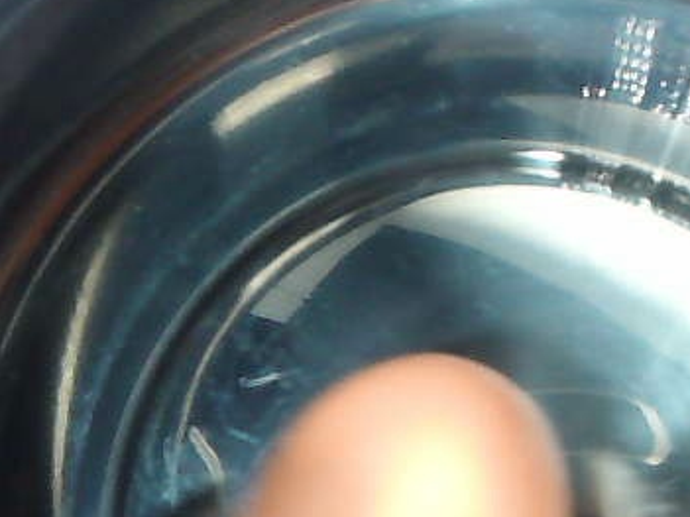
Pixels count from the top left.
(1) Could you estimate how far the shiny inner pot at (x=75, y=156) is from the camera? (Unit: millimetres)
Solution: 143 millimetres
(2) Could you estimate how far pixel (x=75, y=374) is from the camera? (Unit: millimetres)
Solution: 158 millimetres
(3) Could you estimate how far pixel (x=396, y=451) is from the camera? (Unit: millimetres)
Solution: 106 millimetres
(4) Could you estimate how far pixel (x=417, y=14) is from the camera? (Unit: millimetres)
Solution: 142 millimetres
(5) Could you estimate how far pixel (x=492, y=160) is from the camera? (Unit: millimetres)
Solution: 171 millimetres
(6) Could you estimate how far pixel (x=50, y=423) is from the camera? (Unit: millimetres)
Solution: 156 millimetres
(7) How far does pixel (x=22, y=8) lie from the point of view of this shot? (Unit: millimetres)
Solution: 121 millimetres
(8) Check whether the distance from the camera to pixel (x=502, y=496) exceeds 70 millimetres. Yes or no?
Solution: yes
